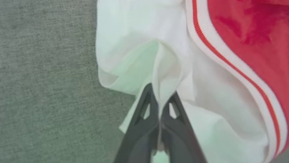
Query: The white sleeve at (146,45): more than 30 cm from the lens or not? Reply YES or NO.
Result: NO.
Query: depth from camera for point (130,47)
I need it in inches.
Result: 5.0 in.
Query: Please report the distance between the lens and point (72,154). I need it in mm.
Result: 142 mm.
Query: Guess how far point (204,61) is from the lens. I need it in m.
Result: 0.134 m.
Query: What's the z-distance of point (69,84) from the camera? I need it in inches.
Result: 5.3 in.
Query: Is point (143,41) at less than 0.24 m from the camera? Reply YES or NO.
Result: YES.
